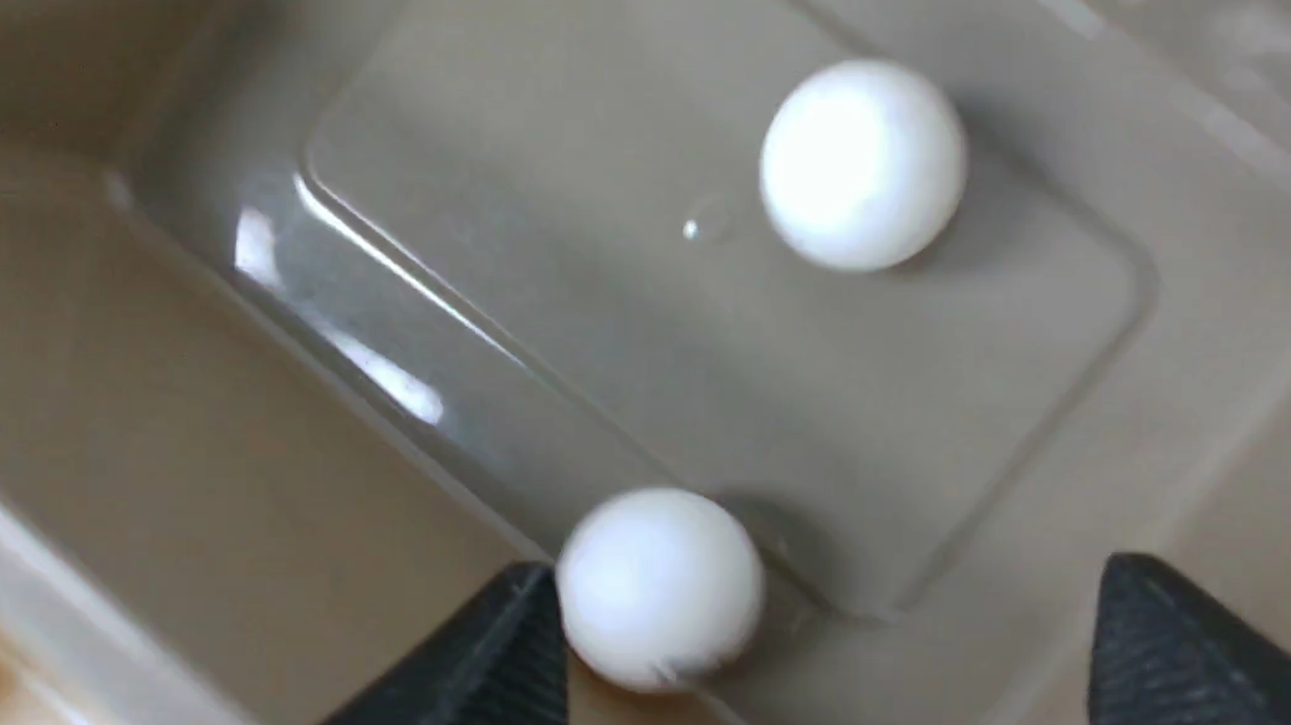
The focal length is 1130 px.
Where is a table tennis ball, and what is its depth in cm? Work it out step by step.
Position in the image: (866, 146)
Edges: (863, 60), (863, 270)
Span in pixels = 270 - 60 = 210 px
Real span ≈ 4.0 cm
Distance from the camera = focal length × real span / span in pixels = 1130 × 4.0 / 210 = 21.5 cm
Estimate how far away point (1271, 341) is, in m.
0.238
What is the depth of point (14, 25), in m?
0.228
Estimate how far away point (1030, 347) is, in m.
0.243
